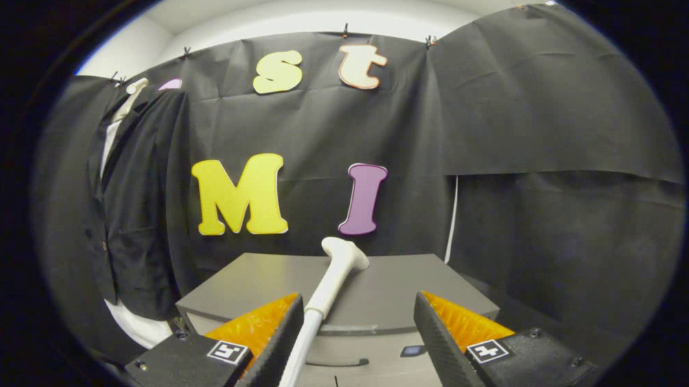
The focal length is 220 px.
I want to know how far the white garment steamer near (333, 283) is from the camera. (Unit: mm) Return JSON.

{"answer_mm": 318}

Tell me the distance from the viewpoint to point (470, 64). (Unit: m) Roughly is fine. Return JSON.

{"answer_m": 0.52}

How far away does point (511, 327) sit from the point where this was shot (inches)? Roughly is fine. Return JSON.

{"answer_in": 15}

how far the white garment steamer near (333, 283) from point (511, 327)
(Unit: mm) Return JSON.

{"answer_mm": 604}

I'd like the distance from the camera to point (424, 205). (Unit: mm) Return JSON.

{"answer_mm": 740}

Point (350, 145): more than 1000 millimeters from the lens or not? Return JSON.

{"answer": false}

